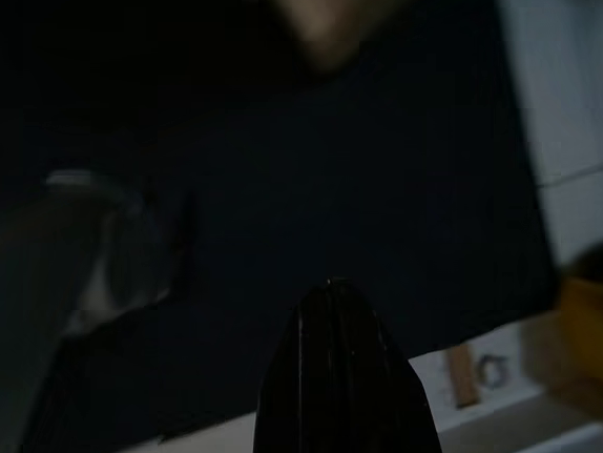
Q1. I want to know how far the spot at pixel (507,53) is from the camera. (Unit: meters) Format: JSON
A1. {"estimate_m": 0.530}

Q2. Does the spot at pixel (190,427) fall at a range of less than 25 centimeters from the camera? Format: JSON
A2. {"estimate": false}

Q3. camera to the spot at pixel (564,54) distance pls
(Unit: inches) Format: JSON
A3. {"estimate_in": 21.1}

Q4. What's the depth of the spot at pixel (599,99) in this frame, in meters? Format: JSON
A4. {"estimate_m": 0.544}

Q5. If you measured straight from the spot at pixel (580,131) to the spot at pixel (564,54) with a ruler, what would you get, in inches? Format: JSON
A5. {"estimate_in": 3.9}

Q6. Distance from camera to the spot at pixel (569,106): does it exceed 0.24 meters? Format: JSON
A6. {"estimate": true}

